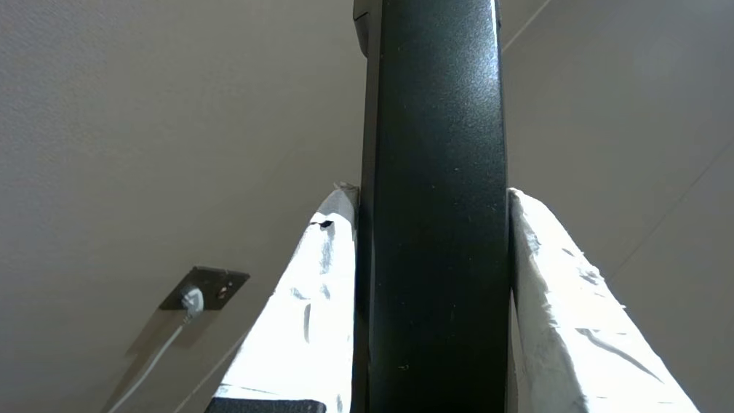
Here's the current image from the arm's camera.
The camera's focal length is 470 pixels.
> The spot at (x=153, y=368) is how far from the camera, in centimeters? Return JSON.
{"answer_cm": 82.9}
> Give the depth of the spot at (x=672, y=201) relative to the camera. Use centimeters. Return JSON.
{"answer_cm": 89.7}
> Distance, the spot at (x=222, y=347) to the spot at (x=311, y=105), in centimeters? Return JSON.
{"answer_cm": 60.2}
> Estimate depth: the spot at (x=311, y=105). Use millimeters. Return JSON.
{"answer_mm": 692}
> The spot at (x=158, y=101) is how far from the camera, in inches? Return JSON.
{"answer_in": 19.0}
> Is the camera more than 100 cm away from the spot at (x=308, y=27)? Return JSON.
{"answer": false}
